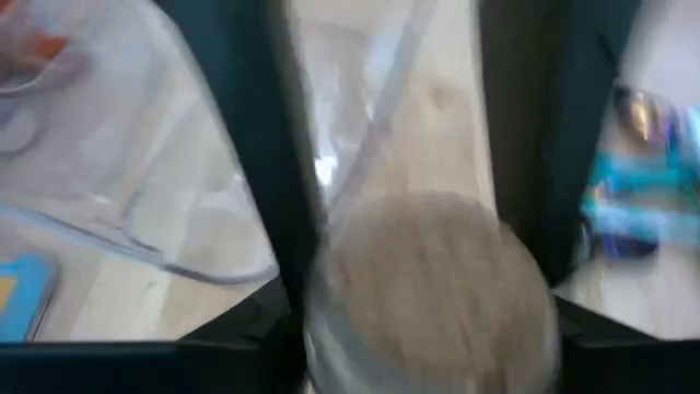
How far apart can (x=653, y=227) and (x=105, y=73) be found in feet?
1.379

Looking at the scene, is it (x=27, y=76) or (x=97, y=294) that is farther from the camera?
(x=27, y=76)

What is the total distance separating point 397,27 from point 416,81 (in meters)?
0.064

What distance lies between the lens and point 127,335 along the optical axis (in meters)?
0.203

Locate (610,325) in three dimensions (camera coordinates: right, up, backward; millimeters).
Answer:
(45, -22, -61)

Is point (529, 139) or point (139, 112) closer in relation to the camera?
point (529, 139)

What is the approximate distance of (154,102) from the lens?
0.281 meters

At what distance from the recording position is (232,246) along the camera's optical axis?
226mm

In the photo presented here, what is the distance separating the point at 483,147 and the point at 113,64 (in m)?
0.313

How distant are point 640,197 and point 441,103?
0.146 metres

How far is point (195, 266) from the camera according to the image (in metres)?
0.221

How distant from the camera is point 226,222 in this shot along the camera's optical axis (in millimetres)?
234

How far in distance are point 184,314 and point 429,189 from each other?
0.172 m

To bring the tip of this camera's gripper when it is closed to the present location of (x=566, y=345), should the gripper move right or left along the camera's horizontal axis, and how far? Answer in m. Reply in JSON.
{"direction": "right", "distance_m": 0.024}

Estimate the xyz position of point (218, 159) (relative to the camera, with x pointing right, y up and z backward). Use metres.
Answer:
(-0.098, 0.030, -0.256)

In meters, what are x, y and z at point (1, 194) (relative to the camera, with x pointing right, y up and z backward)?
(-0.247, 0.004, -0.247)

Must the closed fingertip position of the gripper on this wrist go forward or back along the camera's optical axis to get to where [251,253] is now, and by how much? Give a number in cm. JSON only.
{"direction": "forward", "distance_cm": 11.4}

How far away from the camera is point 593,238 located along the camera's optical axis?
0.689 feet

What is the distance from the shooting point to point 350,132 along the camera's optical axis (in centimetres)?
26.3

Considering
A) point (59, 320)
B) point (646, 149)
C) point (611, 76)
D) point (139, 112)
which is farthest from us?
point (139, 112)

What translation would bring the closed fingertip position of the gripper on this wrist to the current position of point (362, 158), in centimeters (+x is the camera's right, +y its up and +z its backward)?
(-0.3, 4.9, -14.3)

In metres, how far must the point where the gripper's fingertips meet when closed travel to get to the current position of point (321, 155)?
0.158

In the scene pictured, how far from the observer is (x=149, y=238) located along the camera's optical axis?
23.0 cm

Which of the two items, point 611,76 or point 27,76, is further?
point 27,76

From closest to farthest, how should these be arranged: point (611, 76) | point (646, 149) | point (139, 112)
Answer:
point (611, 76), point (646, 149), point (139, 112)

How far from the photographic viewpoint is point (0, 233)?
0.766 feet

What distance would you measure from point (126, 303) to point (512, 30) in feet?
0.791
